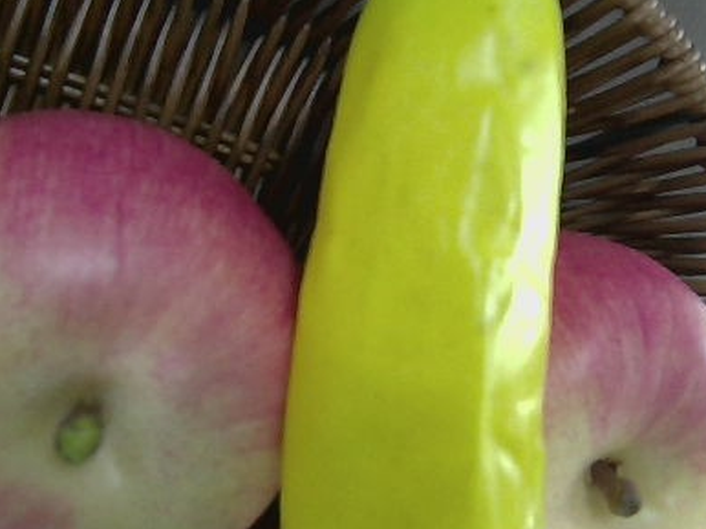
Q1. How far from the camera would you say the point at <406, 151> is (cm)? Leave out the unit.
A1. 12.1

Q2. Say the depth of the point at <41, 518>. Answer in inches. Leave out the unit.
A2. 5.1

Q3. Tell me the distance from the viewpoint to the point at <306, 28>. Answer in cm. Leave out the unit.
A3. 18.5

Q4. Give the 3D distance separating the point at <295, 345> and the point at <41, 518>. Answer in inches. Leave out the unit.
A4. 1.8

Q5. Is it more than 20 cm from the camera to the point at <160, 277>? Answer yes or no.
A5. No.

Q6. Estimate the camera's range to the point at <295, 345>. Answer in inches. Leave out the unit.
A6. 5.3

